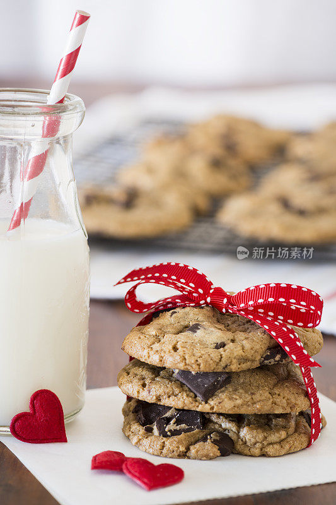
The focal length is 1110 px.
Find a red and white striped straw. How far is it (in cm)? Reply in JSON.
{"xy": [50, 122], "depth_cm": 41.8}
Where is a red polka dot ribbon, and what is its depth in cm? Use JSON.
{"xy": [246, 305], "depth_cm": 42.6}
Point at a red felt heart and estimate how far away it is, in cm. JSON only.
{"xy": [152, 473], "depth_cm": 39.5}
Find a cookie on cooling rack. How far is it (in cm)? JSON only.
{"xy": [133, 211], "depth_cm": 72.6}
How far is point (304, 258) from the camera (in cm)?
69.9
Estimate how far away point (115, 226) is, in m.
0.695
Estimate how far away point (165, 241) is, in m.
0.725
